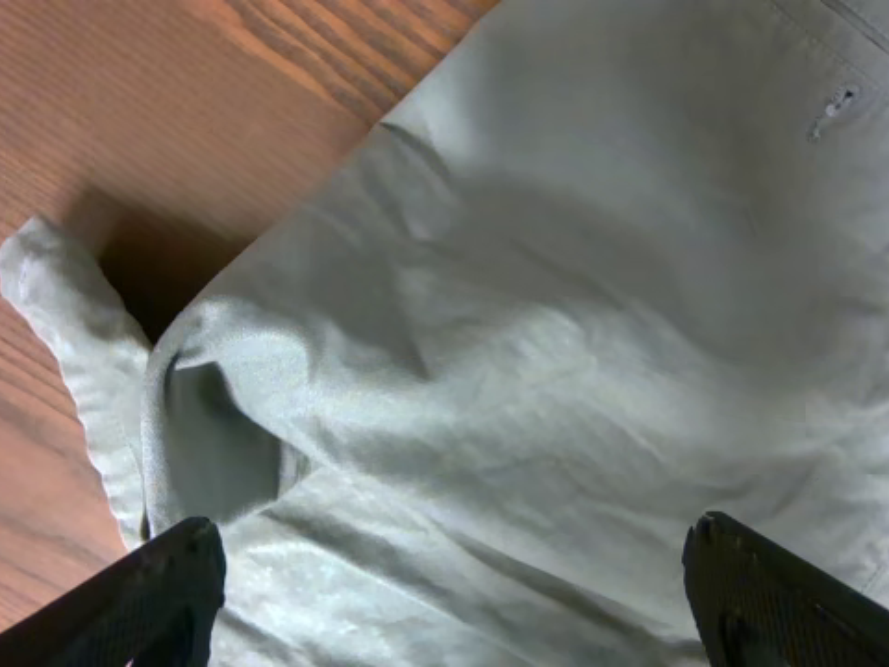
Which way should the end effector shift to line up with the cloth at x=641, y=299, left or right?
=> right
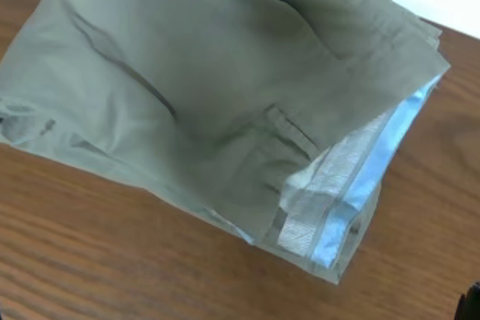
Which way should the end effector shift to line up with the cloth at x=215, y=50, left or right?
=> left
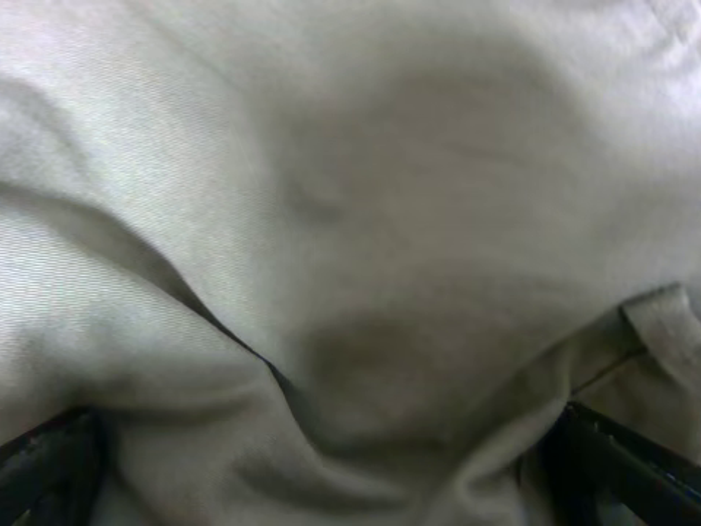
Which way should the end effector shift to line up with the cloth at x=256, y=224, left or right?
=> left
